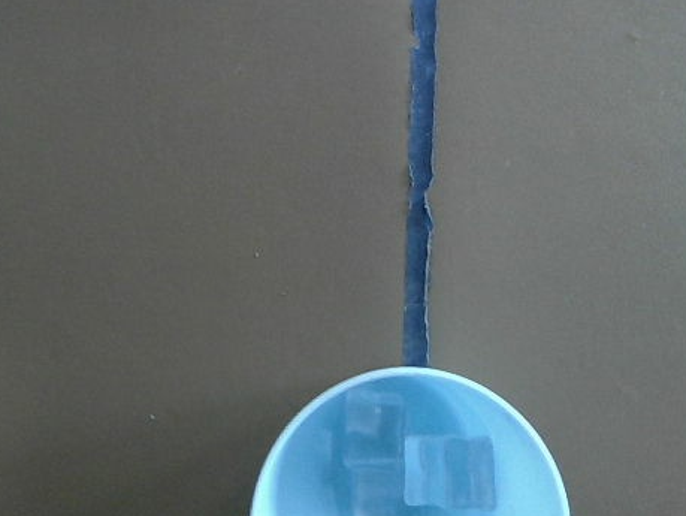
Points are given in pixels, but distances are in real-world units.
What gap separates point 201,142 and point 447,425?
137mm

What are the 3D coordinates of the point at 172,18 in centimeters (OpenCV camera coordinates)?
(-6.5, -9.2, 26.1)

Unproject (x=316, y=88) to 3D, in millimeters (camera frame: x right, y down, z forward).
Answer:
(-10, -64, 259)

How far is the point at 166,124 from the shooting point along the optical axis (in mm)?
260

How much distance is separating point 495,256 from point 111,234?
0.144 m

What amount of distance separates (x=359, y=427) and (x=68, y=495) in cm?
10.9

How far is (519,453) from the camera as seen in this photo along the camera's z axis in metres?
0.199

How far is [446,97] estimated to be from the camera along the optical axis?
0.258 m

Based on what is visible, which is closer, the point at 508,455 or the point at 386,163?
the point at 508,455

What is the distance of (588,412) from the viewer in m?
0.254

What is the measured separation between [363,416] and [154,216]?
107 mm

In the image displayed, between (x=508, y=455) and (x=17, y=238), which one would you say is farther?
(x=17, y=238)

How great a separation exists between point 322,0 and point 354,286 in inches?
4.32

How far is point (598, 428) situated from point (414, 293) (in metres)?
0.082

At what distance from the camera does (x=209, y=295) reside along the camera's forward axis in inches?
10.16

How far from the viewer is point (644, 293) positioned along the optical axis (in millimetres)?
255

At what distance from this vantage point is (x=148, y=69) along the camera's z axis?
0.856 feet

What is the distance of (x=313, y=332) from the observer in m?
0.257

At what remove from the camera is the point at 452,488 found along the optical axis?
0.240 meters

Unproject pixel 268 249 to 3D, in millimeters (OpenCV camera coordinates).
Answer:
(-28, -3, 258)

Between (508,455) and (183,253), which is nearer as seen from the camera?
(508,455)
